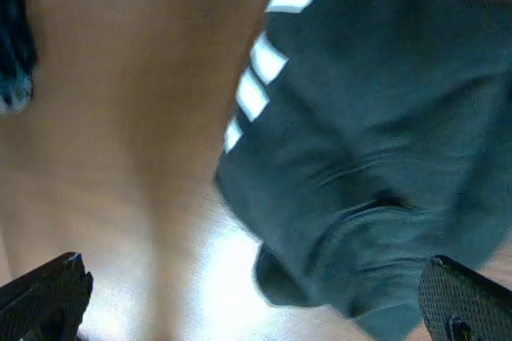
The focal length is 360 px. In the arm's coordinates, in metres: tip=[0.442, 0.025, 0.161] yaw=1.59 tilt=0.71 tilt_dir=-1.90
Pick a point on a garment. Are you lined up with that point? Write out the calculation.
Garment: pixel (402, 134)
Going straight down, the gripper lands at: (400, 172)
Offset right in the picture ≈ -0.001 m
Offset up in the picture ≈ 0.020 m
Picture right, in the arm's axes = (cos(yaw), sin(yaw)) = (cos(1.59), sin(1.59)) = (-0.019, 1.000)
Picture up, in the arm's axes = (-sin(yaw), cos(yaw)) = (-1.000, -0.019)
Move = offset right * picture right + offset up * picture up = -0.001 * (-0.019, 1.000) + 0.020 * (-1.000, -0.019) = (-0.020, -0.001) m
New position = tip + move = (0.442, 0.025) + (-0.020, -0.001) = (0.422, 0.024) m
Length of the move = sqrt((-0.020)^2 + (-0.001)^2) = 0.02002 m
Lined up (within 0.02 m)? 0.02002 >= 0.02, so no
